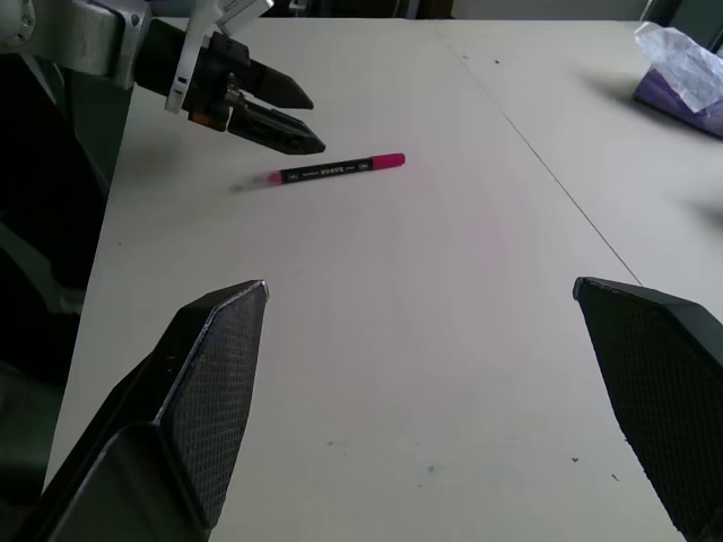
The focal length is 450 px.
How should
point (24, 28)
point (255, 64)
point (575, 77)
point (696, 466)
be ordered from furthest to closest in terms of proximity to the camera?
point (575, 77) > point (255, 64) > point (24, 28) > point (696, 466)

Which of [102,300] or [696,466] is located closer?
[696,466]

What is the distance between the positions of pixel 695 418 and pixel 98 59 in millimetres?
356

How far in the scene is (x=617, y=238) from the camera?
35.8cm

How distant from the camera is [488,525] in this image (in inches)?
8.16

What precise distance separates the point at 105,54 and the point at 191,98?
0.06 m

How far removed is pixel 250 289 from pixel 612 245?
0.34 m

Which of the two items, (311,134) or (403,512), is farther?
(311,134)

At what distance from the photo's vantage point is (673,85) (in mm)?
482

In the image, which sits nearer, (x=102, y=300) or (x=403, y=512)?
(x=403, y=512)

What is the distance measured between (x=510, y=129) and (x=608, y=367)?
1.410 ft

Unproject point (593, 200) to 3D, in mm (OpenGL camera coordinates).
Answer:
(210, 62, -392)

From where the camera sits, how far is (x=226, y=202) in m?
0.35

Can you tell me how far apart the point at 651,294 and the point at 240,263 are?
267 mm

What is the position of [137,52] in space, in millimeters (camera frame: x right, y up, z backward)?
(-148, 148, -300)

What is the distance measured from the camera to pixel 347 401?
0.25m

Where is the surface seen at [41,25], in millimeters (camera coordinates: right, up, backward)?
(-195, 152, -274)

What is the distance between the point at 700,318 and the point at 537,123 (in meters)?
0.47

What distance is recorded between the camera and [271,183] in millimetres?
373

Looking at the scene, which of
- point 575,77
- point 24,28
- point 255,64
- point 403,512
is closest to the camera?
point 403,512

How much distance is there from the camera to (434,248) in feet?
1.09

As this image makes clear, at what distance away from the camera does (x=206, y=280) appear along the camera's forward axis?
300mm

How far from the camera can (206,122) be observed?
0.33 metres
